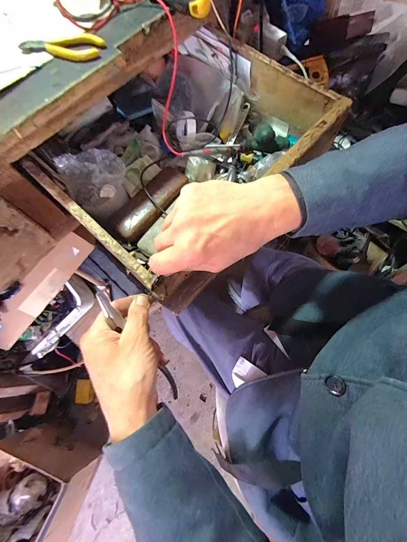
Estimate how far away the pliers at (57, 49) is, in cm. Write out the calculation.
Opposite edges: (22, 53), (105, 41)
Real span across the line of sight ≈ 10.1 cm
Span in the image = √((105 - 22)² + (53 - 41)²) = 84 px
Focal length ≈ 260 px
Distance = focal length · real span / span in the image = 260 · 10.1 / 84 = 31.3 cm
